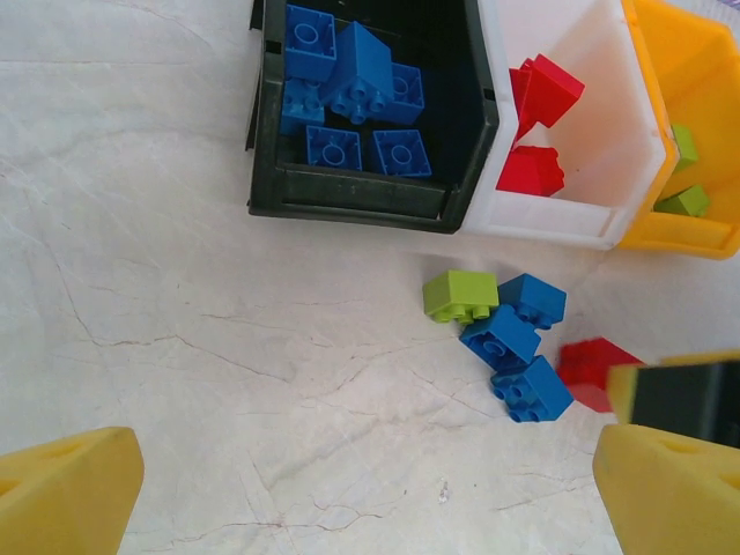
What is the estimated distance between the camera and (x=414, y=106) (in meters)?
0.285

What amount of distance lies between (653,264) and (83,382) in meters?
0.394

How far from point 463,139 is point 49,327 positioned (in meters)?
0.226

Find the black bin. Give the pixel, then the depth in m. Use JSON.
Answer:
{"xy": [347, 197], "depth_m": 0.237}

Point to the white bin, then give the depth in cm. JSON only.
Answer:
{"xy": [600, 128], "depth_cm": 30.7}

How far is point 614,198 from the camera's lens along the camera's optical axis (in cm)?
29.4

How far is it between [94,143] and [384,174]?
0.157 metres

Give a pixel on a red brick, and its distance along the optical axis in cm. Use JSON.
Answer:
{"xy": [591, 369], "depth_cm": 27.1}

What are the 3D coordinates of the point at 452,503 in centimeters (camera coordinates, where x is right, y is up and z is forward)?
(4.8, -12.2, 24.5)

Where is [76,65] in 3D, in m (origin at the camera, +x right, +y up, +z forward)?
(-0.158, 0.118, 0.247)

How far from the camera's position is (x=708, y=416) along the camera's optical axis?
0.197 metres

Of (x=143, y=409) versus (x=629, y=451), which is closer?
(x=629, y=451)

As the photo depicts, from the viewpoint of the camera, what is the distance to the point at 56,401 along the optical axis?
0.650ft

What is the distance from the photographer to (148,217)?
0.236 meters

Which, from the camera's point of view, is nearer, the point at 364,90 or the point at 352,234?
the point at 364,90

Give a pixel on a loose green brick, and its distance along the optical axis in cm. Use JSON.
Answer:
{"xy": [460, 294], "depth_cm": 24.9}

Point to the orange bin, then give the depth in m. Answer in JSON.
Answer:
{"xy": [675, 69], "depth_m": 0.375}

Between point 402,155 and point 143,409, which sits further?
point 402,155

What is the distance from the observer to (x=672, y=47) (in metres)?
0.357

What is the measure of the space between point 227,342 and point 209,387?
2.3cm

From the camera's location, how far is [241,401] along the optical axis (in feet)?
0.735

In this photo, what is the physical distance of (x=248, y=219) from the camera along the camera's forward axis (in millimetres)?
254
